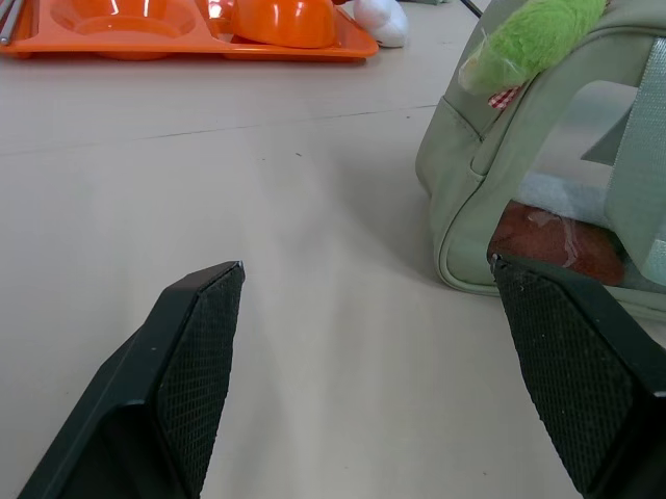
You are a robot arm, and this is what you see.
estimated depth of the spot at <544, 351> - 7.9 centimeters.
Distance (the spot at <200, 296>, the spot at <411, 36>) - 51.9 centimeters.
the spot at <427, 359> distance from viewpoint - 20.0 centimeters.
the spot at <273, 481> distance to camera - 14.9 centimeters.
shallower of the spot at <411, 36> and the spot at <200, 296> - The spot at <200, 296>.
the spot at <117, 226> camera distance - 21.8 centimeters.
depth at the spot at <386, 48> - 46.2 centimeters.
